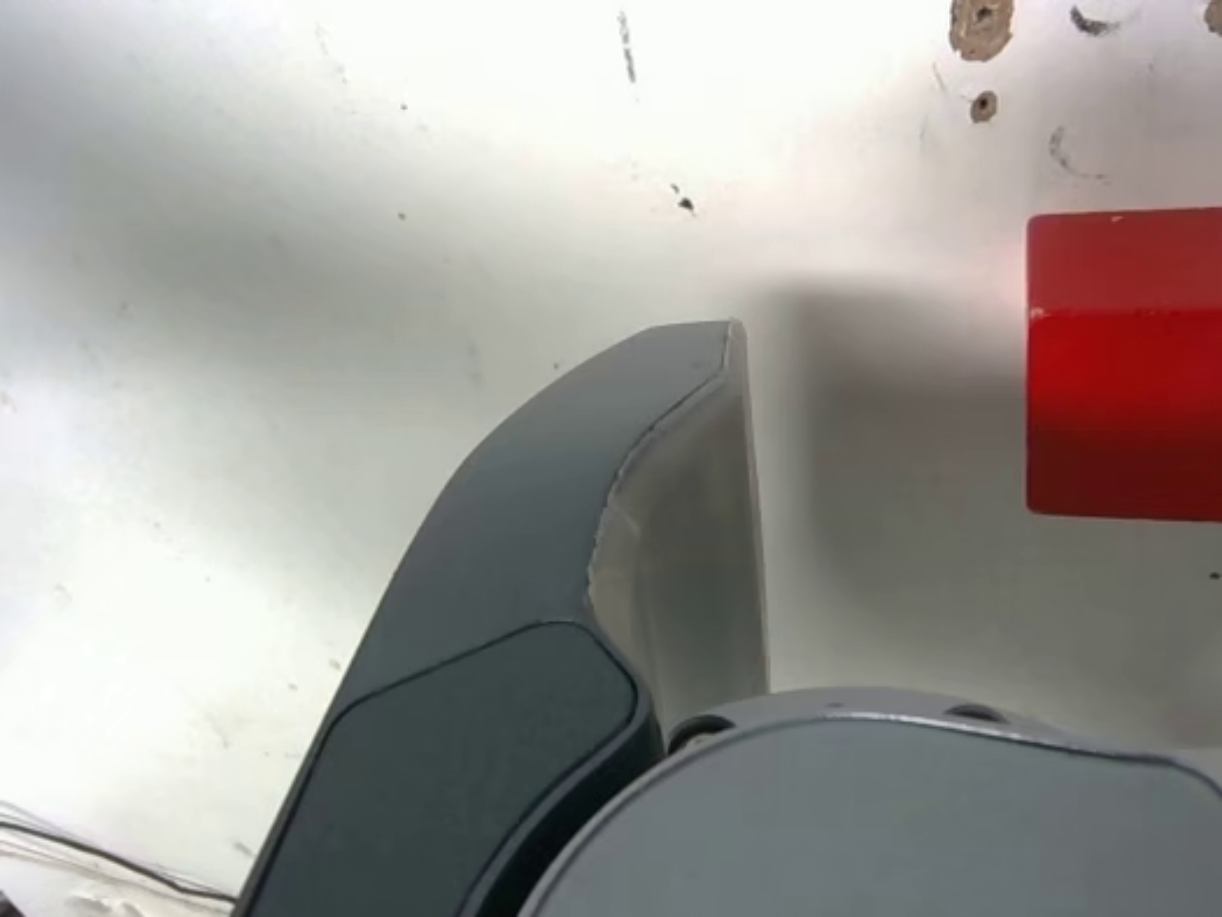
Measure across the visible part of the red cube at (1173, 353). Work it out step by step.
True size ~ 5.4 cm
Edge pixels: (1173, 210), (1173, 517)
Size in the image = 517 - 210 = 307 px
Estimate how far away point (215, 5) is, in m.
0.185
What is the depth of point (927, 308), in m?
0.185
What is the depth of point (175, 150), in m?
0.207
